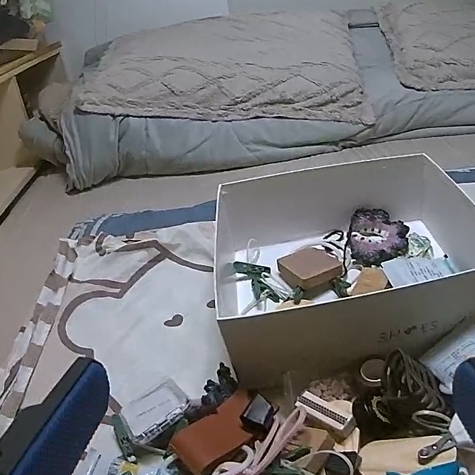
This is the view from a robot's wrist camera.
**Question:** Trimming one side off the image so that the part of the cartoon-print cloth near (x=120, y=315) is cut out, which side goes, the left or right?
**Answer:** Left

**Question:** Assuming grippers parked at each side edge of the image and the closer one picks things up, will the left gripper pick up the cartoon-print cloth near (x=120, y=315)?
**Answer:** Yes

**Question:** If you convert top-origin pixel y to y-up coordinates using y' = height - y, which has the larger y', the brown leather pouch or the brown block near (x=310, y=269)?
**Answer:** The brown block

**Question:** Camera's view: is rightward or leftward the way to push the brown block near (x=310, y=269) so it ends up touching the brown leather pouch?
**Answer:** Leftward

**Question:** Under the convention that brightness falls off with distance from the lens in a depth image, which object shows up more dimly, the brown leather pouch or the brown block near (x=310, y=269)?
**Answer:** The brown block

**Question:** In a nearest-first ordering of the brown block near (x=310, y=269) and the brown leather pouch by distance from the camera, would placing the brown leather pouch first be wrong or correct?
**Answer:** Correct

